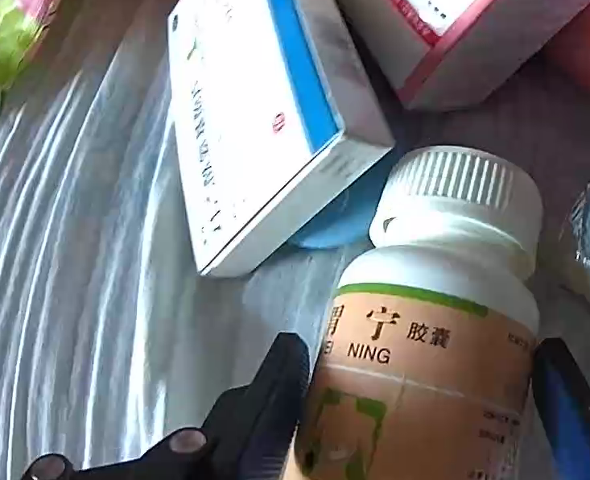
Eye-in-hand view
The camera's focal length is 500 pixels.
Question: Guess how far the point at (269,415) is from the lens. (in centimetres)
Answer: 9.1

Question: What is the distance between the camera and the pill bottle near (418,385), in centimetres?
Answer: 9.2

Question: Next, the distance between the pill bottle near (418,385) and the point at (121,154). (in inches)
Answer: 5.4

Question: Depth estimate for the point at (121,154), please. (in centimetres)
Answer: 17.7

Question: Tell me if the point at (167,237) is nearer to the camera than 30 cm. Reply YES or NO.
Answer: YES

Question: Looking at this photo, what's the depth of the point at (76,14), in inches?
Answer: 8.5

